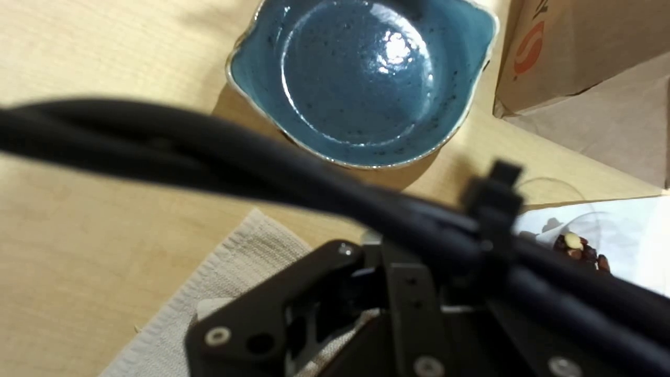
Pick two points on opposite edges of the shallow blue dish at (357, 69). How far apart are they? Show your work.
Physical span ≈ 19.2 cm
Opposite edges: (232, 84), (476, 84)
Apparent span = 476 − 232 = 244 px
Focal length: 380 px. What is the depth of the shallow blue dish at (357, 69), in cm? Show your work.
Distance from the camera = focal length × physical span ÷ apparent span = 380 × 19.2 ÷ 244 = 29.9 cm
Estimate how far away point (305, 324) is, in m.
0.10
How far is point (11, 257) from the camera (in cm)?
28.0
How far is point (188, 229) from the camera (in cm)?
29.9
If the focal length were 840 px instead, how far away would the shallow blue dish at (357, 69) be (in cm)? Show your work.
Distance from the camera = focal length × physical span ÷ apparent span = 840 × 19.2 ÷ 244 = 66.1 cm
